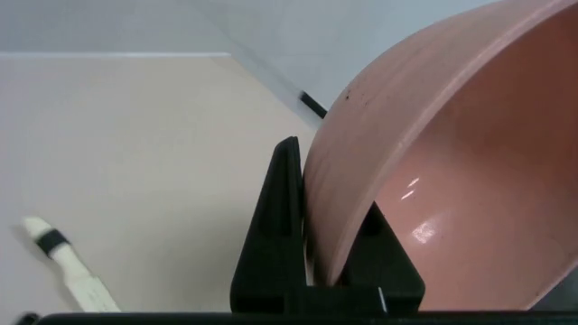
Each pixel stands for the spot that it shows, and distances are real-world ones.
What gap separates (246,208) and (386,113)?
457 millimetres

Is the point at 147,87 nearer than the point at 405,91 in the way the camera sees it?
No

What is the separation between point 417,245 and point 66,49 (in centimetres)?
71.0

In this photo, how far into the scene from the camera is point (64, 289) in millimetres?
316

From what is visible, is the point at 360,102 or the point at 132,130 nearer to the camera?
the point at 360,102

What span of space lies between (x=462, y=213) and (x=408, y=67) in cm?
11.7

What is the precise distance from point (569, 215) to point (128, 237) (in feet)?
1.39

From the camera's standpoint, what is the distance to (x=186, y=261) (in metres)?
0.40

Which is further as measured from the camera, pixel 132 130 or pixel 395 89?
pixel 132 130

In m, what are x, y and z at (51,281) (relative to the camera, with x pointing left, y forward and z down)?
(0.251, 0.315, 0.123)

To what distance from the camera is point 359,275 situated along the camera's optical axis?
0.215ft

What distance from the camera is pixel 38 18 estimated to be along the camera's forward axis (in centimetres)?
51.2

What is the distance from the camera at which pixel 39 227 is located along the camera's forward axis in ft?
1.10

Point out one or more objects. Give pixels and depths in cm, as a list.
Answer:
- white utensil handle (68, 266): 32.2 cm
- bowl (470, 162): 15.1 cm

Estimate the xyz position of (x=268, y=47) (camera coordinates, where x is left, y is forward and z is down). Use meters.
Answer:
(0.063, 1.070, -0.432)

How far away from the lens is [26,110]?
45.3cm

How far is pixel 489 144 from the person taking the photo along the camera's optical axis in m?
0.14

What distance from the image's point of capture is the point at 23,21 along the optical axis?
0.50 m
